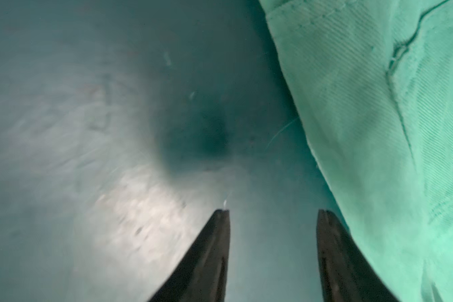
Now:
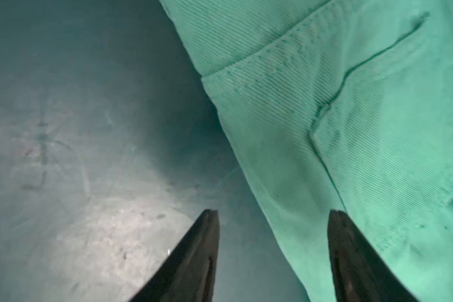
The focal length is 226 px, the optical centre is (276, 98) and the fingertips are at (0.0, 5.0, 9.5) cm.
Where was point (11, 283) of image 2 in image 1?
[81, 221]
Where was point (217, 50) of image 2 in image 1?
out of view
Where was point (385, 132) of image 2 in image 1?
[452, 87]
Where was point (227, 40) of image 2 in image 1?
out of view
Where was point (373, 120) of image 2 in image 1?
[442, 72]
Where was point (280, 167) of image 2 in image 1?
[349, 111]
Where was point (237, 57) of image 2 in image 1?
out of view
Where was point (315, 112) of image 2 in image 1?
[392, 53]
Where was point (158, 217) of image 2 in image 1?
[215, 168]
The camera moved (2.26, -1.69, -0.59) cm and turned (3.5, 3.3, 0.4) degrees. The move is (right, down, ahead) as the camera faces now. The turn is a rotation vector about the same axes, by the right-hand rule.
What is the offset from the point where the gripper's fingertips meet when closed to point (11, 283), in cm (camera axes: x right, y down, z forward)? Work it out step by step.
In image 1: (81, 221)
Lens distortion: small
Without the rotation = (81, 221) rotated by (-3.5, -3.3, -0.4) degrees = (50, 249)
Shift in x = 50 - 11 = 39 px
Pixels from centre = 50 - 276 = -226 px
Depth = (focal length × move right - pixels from centre × move ahead) / shift = (226 × 2.26 - (-226) × (-0.59)) / 39 = (510.76 - 133.34) / 39 = 377.42 / 39 = 9.7 cm
Right of the camera ≈ -11.4 cm
Down from the camera ≈ 7.4 cm
Offset = (right, down, depth) - fingertips = (-11.4, 7.4, 9.7) - (0.0, 5.0, 9.5) = (-11.4, 2.4, 0.2) cm
If I closed now, would that point be between the fingertips? no
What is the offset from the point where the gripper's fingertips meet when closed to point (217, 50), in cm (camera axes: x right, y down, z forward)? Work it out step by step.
In image 1: out of view, so can't triangulate
Depth by eye ≈ 9.6 cm
Right of the camera = (x - centre x) × depth / focal length = (217 - 276) × 9.6 / 226 = -2.5 cm
Down from the camera = (y - centre y) × depth / focal length = (50 - 98) × 9.6 / 226 = -2.0 cm
Offset = (right, down, depth) - fingertips = (-2.5, -2.0, 9.6) - (0.0, 5.0, 9.5) = (-2.5, -7.0, 0.1) cm
If I closed now, would that point be between the fingertips? no
